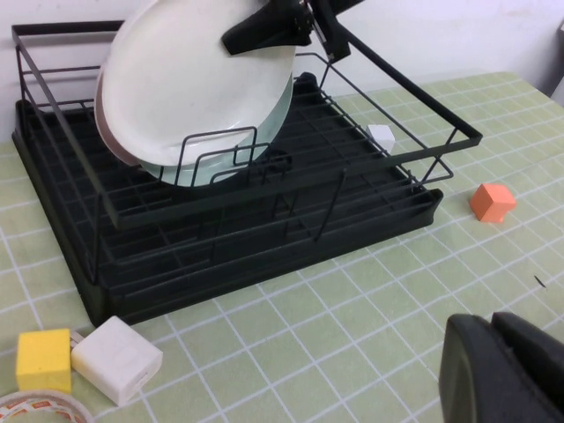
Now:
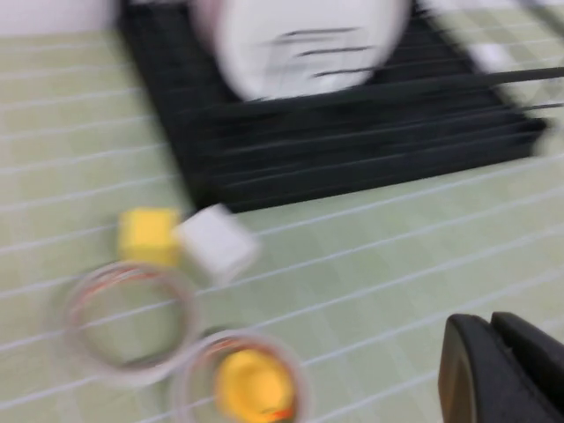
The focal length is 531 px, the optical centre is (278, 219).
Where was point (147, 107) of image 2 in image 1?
[45, 220]
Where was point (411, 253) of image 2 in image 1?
[326, 337]
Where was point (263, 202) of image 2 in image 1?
[170, 304]
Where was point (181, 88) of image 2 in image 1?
[80, 196]
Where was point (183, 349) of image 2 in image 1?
out of view
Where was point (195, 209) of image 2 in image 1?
[96, 322]
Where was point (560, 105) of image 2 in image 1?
[453, 175]
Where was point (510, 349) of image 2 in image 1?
on the gripper
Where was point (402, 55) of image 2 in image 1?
[301, 143]
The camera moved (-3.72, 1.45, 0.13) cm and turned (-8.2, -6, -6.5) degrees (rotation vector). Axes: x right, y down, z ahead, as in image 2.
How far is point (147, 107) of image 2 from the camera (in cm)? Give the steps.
Same point in image 1: (45, 220)
Lens distortion: small
With the camera's turn undone = (45, 220) rotated by (8.2, 6, 6.5) degrees = (112, 122)
Parallax in x = 112 - 147 = -35 px
Pixels from centre = 112 - 278 = -166 px
Depth = (focal length * move right - pixels from centre * move ahead) / parallax = (531 * (-3.72) - (-166) * 0.13) / (-35) = (-1975.32 - (-21.58)) / (-35) = -1953.74 / (-35) = 55.8 cm
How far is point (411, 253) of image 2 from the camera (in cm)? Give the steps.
Same point in image 1: (326, 337)
Lens distortion: small
With the camera's turn undone = (326, 337) rotated by (8.2, 6, 6.5) degrees = (372, 268)
Parallax in x = 372 - 411 = -39 px
Pixels from centre = 372 - 278 = 94 px
Depth = (focal length * move right - pixels from centre * move ahead) / parallax = (531 * (-3.72) - 94 * 0.13) / (-39) = (-1975.32 - 12.22) / (-39) = -1987.54 / (-39) = 51.0 cm
